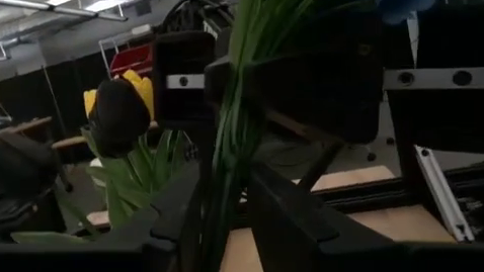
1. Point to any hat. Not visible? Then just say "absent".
absent
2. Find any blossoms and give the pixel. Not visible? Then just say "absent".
(241, 50)
